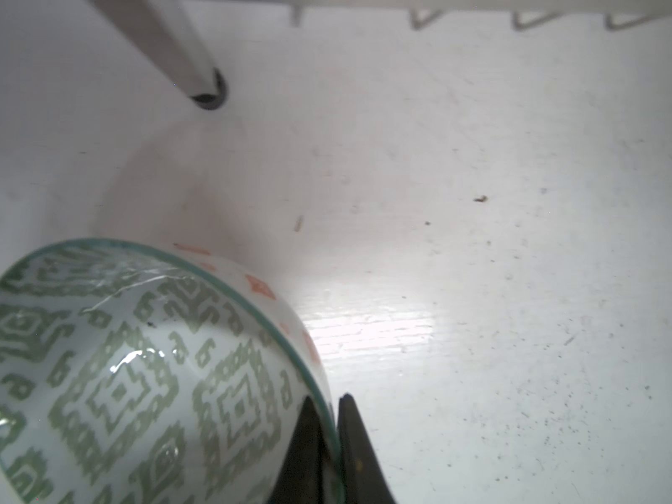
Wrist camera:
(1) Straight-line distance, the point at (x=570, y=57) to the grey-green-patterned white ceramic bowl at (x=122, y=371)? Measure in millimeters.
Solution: Somewhere around 245 mm.
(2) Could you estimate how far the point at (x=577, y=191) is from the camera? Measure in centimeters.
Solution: I'd say 16.4 cm.
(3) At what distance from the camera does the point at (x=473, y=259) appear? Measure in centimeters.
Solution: 16.0 cm from the camera.
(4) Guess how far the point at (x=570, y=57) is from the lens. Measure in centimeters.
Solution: 14.5 cm, roughly.
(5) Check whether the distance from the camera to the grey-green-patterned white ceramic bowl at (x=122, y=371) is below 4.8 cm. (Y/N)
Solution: N
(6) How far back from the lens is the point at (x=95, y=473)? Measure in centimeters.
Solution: The depth is 9.8 cm.
